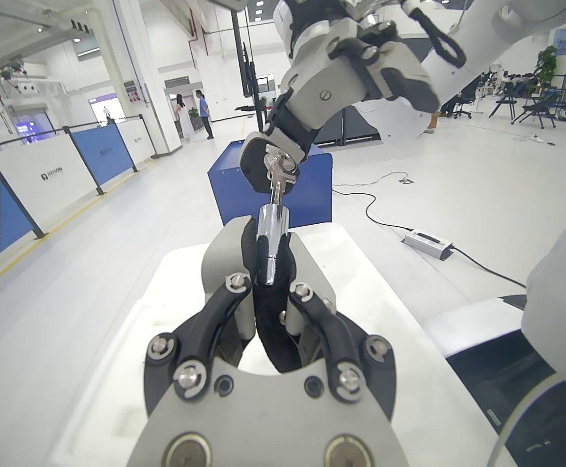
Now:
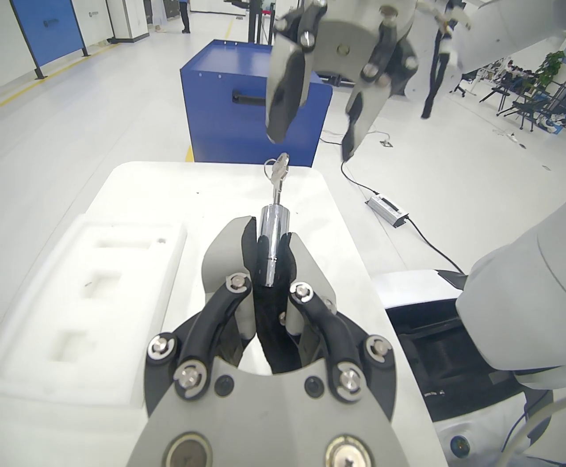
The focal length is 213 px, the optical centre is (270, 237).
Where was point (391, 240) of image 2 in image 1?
[443, 275]
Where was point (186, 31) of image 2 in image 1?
[210, 137]
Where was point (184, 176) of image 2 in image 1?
hidden
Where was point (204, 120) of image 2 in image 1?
[231, 204]
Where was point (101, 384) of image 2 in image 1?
hidden
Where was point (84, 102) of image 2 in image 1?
[137, 207]
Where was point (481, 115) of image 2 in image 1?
[496, 128]
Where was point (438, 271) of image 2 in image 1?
[504, 298]
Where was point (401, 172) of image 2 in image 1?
[431, 203]
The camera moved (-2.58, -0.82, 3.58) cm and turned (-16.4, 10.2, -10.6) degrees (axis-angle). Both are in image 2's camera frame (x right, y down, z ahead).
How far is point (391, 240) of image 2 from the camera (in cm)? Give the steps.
Match in image 1: (443, 275)
Lens distortion: too large to triangulate
Depth by eye ≈ 137.0 cm
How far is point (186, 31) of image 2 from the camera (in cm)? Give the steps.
Match in image 1: (210, 137)
Lens distortion: too large to triangulate
Depth by eye ≈ 527.9 cm
